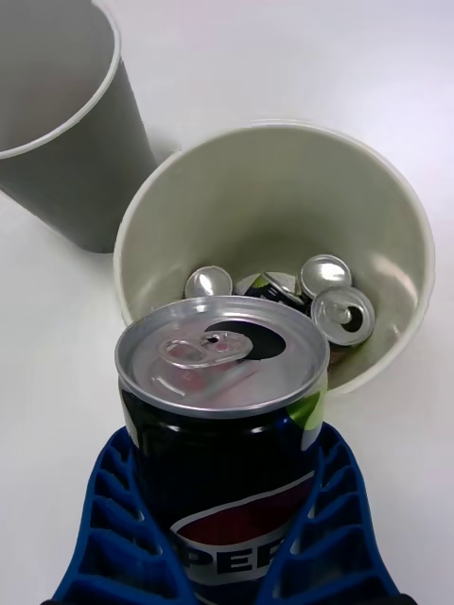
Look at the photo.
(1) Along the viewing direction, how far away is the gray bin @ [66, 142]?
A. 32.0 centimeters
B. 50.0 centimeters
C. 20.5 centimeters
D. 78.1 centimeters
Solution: A.
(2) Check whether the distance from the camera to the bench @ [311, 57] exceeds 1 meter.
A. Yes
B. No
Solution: B.
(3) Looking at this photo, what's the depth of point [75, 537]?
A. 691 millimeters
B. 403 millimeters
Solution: B.
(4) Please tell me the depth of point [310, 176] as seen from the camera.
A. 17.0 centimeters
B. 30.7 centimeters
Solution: B.
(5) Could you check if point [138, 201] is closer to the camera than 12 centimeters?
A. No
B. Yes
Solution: A.
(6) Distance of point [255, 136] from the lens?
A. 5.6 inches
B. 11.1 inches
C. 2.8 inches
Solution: B.
